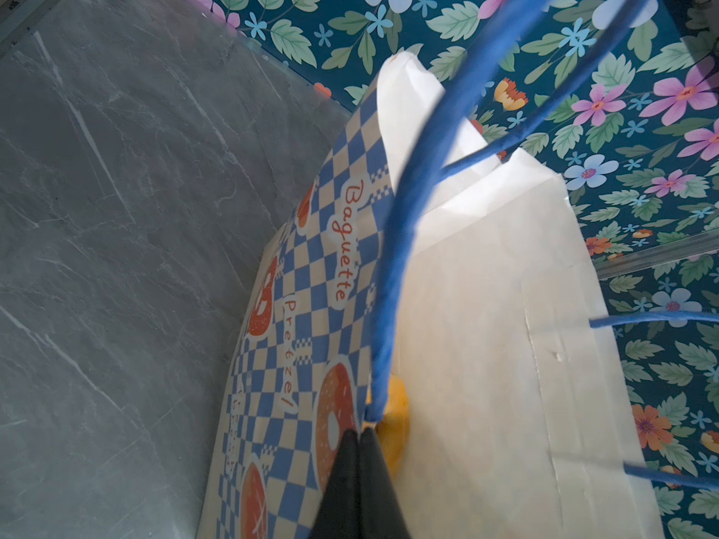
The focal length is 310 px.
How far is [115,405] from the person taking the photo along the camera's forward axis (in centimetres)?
25.8

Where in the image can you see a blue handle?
(396, 260)

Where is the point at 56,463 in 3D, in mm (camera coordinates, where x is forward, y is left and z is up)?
(231, 230, -138)

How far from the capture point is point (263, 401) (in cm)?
17.1

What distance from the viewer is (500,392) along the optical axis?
0.731 feet

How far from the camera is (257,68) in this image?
1.483 feet

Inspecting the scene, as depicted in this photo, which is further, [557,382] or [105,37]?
[105,37]

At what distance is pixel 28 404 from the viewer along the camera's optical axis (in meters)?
0.233

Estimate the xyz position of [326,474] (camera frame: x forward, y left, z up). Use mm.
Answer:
(109, 12, -69)

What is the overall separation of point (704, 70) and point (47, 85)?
0.808m

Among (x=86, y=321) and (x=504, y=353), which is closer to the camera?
(x=504, y=353)

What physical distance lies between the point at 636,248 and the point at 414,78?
92.9 centimetres

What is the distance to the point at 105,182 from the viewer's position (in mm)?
304

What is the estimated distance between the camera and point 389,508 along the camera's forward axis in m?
0.061

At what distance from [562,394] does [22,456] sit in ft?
1.252

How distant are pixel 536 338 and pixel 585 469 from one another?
7.3cm

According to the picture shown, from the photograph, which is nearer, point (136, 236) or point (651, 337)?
point (136, 236)

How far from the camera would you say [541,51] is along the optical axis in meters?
0.434
